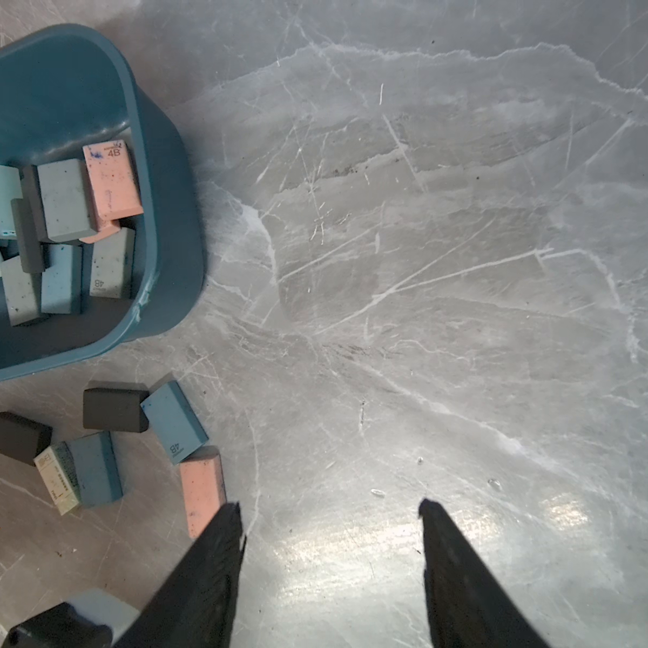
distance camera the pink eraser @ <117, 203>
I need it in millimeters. 225 millimeters.
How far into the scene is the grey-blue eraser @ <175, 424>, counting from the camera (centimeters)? 23 centimeters.
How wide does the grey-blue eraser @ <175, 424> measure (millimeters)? 28 millimeters.
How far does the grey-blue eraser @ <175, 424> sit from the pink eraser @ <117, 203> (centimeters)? 13 centimeters.
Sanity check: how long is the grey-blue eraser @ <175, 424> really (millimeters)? 44 millimeters.
